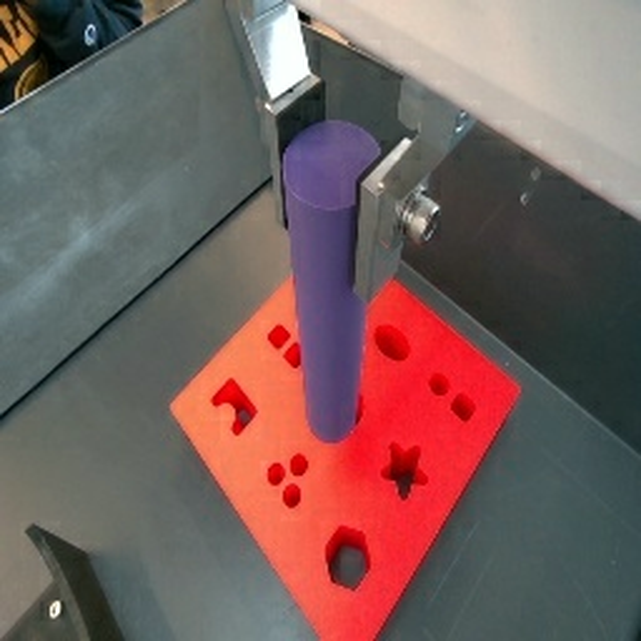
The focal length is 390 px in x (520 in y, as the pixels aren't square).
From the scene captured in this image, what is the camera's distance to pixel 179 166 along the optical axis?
0.51 m

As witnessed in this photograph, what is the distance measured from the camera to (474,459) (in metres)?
0.32

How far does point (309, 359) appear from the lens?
0.19 m

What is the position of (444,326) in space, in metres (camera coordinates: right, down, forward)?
(0.126, 0.005, 0.376)

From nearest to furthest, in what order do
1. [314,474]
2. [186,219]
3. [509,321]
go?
[314,474] → [509,321] → [186,219]

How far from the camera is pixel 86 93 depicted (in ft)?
1.51

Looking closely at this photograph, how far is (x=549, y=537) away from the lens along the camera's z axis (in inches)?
13.06

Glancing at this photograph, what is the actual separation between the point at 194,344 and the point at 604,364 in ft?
1.35

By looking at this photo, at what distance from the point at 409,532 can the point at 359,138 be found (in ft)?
0.79

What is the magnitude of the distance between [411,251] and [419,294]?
0.04m

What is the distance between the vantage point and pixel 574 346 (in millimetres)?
361

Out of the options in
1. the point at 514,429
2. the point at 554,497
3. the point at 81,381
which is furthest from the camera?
the point at 81,381

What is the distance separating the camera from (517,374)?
40.0 cm

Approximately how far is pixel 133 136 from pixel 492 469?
0.49 meters

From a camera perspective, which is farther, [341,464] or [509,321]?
[509,321]

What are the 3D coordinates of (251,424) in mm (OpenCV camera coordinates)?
(-55, 69, 347)

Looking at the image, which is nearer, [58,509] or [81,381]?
[58,509]

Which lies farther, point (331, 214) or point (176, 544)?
point (176, 544)

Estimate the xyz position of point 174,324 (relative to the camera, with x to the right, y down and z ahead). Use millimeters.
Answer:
(-165, 4, 463)

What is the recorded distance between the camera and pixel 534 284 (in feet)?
1.21

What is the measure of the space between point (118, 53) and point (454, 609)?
0.57 m

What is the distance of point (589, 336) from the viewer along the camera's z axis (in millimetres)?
347

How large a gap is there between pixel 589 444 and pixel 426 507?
18.2 cm
